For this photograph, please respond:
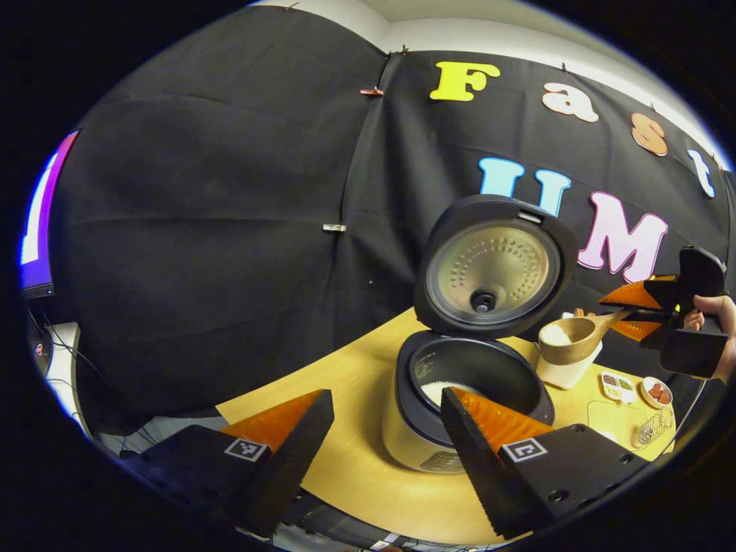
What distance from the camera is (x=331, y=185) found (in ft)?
2.936

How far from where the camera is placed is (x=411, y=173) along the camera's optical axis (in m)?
0.856

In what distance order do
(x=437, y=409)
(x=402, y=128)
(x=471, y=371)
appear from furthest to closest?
(x=402, y=128), (x=471, y=371), (x=437, y=409)

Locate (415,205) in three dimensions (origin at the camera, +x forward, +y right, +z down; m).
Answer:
(0.874, 0.173, -0.301)

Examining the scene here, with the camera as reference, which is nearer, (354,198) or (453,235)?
(453,235)

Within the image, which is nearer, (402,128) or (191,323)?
(191,323)

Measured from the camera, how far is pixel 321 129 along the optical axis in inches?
29.58

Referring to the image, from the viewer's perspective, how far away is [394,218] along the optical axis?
94.1 centimetres

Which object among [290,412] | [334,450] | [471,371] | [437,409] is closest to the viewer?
[290,412]

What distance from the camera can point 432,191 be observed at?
0.835 meters

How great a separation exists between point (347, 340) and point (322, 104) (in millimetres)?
1123

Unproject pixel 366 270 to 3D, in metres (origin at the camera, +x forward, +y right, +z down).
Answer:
(1.007, -0.005, -0.027)

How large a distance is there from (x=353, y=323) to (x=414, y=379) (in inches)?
30.79

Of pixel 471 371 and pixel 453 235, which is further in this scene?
pixel 471 371

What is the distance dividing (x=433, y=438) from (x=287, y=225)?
0.797m

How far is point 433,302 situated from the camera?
368 millimetres

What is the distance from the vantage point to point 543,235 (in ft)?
0.835

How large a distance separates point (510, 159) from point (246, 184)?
0.872m

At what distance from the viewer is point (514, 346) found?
0.629 meters

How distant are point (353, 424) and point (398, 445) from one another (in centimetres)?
13.0

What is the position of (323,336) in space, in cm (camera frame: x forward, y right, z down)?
(109.6, -20.9, 31.6)

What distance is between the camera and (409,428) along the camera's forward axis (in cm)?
21.0

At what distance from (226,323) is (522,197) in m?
1.090
